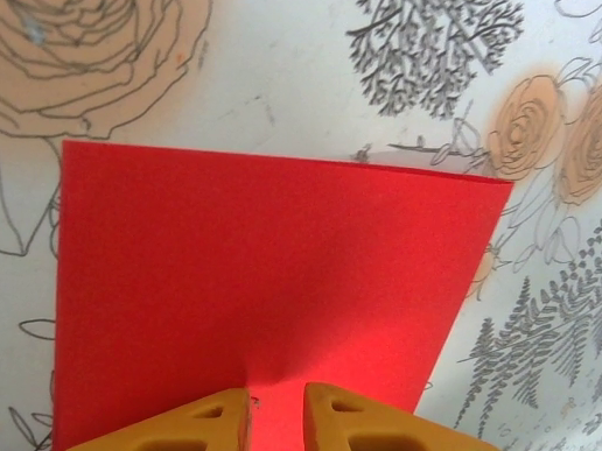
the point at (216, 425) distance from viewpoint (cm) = 7.2
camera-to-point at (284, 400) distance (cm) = 9.9
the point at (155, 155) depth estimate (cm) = 6.4
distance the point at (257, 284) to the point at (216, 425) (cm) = 2.4
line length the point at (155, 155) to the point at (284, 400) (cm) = 6.2
